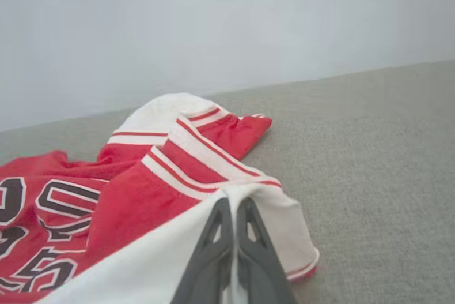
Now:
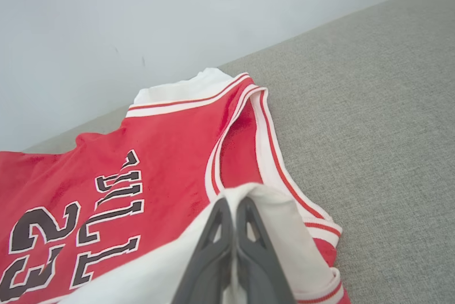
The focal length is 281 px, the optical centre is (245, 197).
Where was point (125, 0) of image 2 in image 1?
[187, 9]
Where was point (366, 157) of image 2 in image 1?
[426, 189]
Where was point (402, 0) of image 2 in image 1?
[451, 63]
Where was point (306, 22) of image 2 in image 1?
[351, 68]
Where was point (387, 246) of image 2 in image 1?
[453, 283]
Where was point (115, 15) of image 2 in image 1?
[173, 20]
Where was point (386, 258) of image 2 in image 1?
[452, 295]
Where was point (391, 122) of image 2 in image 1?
[451, 161]
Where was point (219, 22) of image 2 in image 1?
[270, 50]
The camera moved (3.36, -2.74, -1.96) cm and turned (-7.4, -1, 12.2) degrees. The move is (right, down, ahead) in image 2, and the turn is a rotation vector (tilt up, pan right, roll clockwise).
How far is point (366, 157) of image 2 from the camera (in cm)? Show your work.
Same point in image 1: (426, 189)
Lens distortion: small
Without the rotation = (426, 189) rotated by (7.4, 1, -12.2) degrees = (427, 112)
Shift in x = 427 − 366 = 61 px
Pixels from centre = 427 − 245 = 182 px
Depth = (focal length × move right − pixels from centre × move ahead) ÷ shift = (281 × 3.36 − 182 × (-1.96)) ÷ 61 = (944.16 − (-356.72)) ÷ 61 = 1300.88 ÷ 61 = 21.3 cm
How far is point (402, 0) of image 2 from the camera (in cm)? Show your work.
Same point in image 1: (451, 63)
Lens distortion: too large to triangulate
Estimated depth ≈ 37.0 cm
